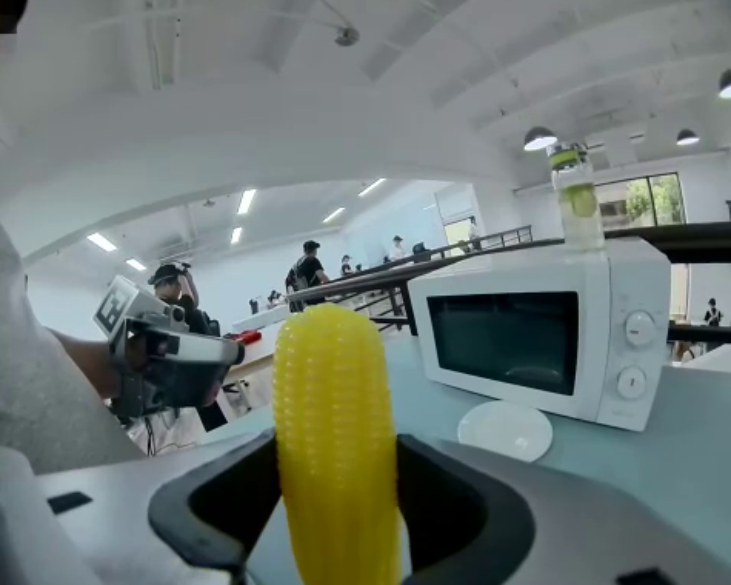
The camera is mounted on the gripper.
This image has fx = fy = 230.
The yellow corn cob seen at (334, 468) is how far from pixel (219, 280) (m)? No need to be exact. Roughly 5.8m
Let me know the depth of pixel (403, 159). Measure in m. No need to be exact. Roughly 3.2m
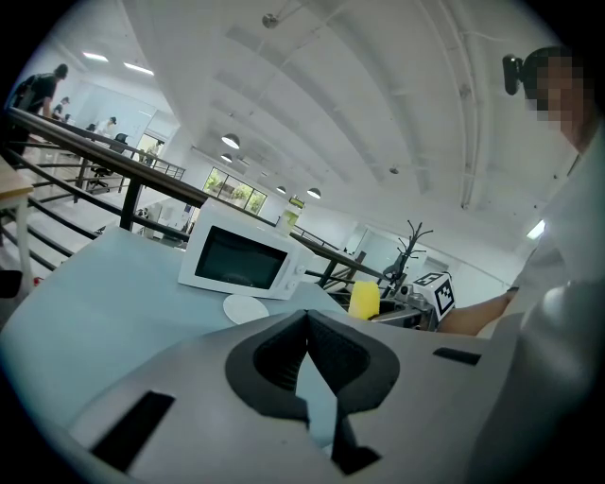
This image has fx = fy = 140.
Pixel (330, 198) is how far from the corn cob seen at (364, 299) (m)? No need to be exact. Roughly 5.9m
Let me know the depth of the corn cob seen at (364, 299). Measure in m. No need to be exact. Roughly 0.2m
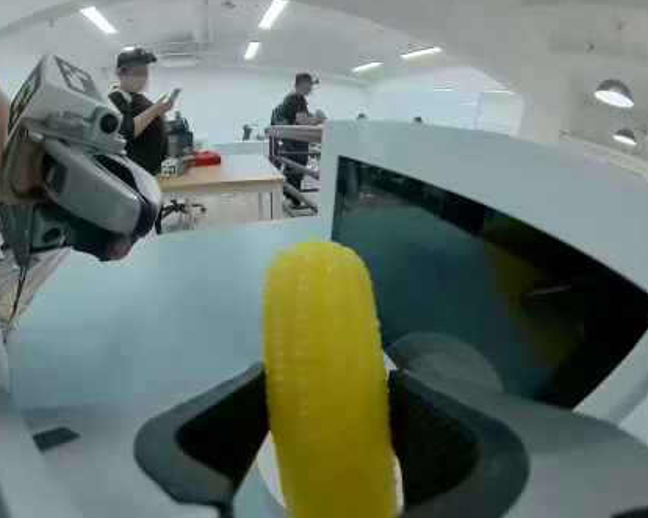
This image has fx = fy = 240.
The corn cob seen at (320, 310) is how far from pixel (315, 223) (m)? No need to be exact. Roughly 0.6m
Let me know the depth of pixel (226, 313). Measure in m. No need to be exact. Roughly 0.3m
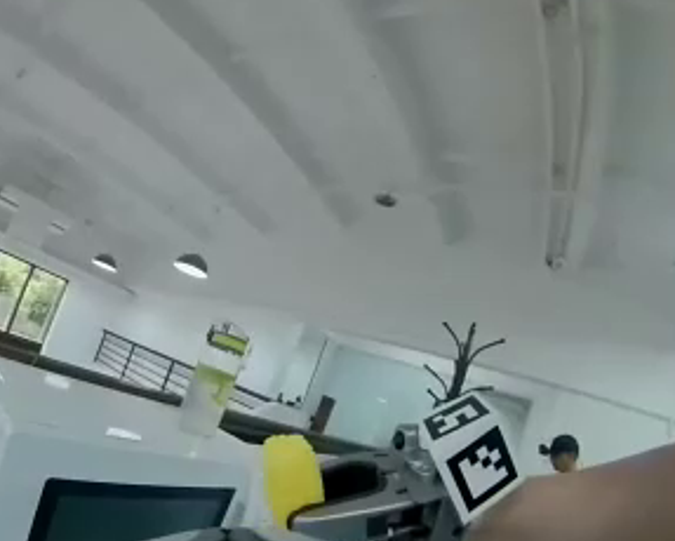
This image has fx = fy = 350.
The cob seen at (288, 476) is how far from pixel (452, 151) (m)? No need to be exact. Roughly 3.8m
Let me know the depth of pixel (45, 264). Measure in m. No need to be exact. Roughly 5.1m
